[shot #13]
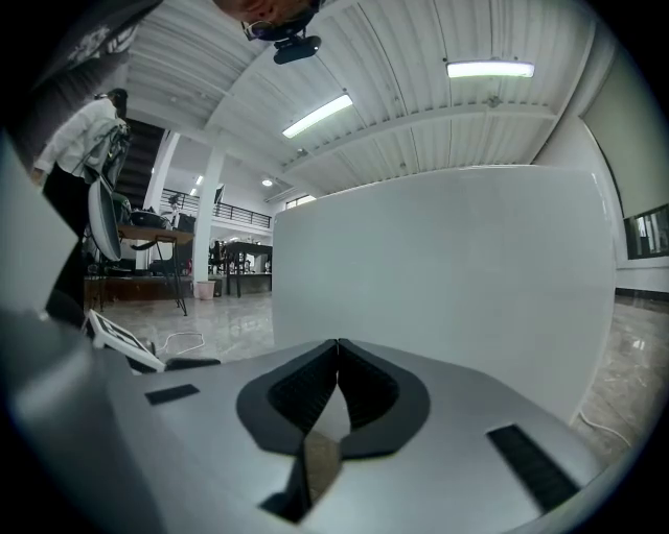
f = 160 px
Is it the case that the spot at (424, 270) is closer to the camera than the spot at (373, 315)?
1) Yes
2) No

1

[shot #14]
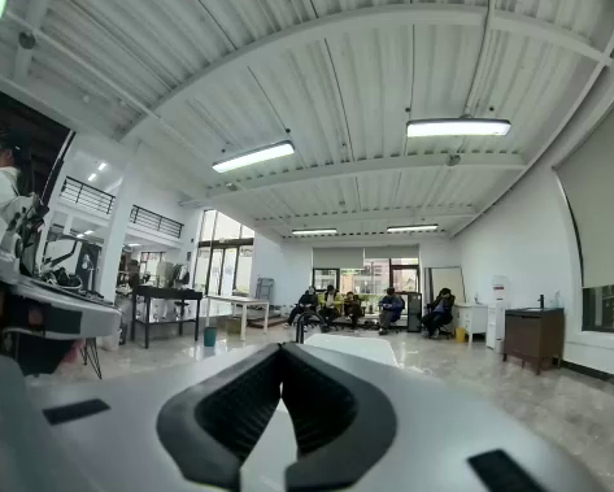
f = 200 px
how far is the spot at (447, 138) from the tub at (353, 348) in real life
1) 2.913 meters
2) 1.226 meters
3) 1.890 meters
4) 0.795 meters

1

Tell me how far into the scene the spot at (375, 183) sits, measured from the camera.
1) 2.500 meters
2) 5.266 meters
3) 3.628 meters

3

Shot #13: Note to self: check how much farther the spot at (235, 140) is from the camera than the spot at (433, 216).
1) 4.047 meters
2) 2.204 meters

2

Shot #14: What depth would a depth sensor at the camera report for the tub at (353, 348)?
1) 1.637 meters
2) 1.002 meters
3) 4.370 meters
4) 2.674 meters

1

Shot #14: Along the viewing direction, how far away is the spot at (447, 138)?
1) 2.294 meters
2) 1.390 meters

1

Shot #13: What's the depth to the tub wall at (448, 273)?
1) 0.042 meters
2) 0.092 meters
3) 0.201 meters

3

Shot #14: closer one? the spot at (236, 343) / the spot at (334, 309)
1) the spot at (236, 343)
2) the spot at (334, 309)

1

